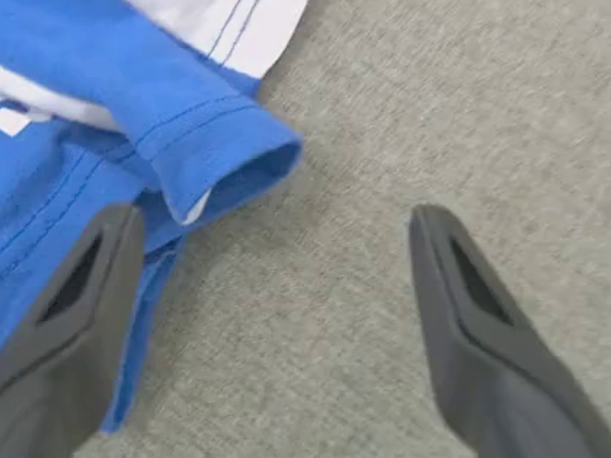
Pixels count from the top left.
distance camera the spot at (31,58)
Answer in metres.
The spot at (31,58) sits 0.178 metres from the camera.

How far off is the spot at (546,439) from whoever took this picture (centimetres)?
In this image, the depth of the spot at (546,439) is roughly 7.4 centimetres.

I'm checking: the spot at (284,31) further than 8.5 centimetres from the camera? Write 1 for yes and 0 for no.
1

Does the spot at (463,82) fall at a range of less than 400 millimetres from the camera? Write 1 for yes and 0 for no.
1

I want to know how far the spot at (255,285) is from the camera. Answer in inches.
The estimated depth of the spot at (255,285) from the camera is 7.9 inches.

